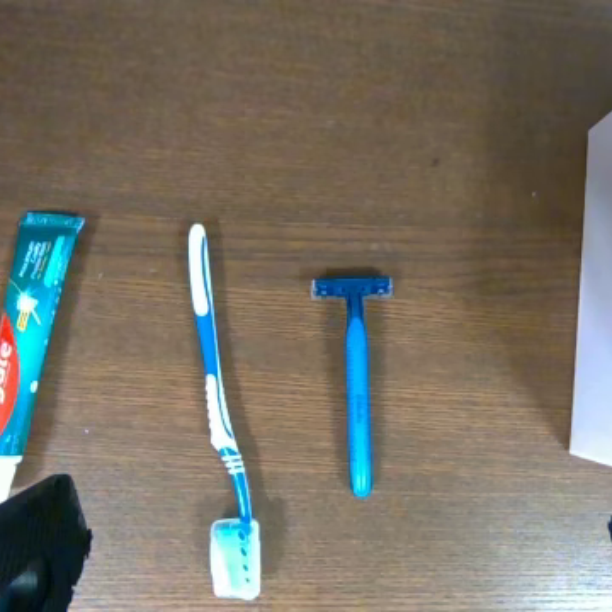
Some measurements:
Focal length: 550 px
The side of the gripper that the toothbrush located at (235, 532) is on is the left.
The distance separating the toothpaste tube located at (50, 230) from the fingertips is 10.1 in.
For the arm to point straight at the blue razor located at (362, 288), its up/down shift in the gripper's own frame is 1.9 in down.
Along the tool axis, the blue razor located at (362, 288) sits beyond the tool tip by 7.8 in.
